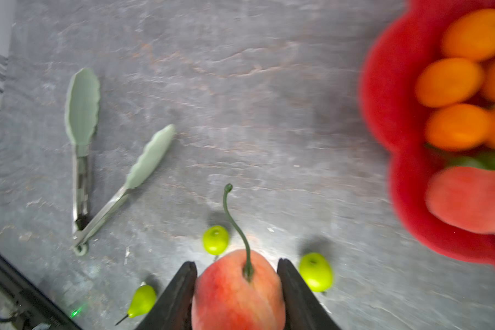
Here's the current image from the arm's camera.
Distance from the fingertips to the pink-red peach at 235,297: 25 millimeters.
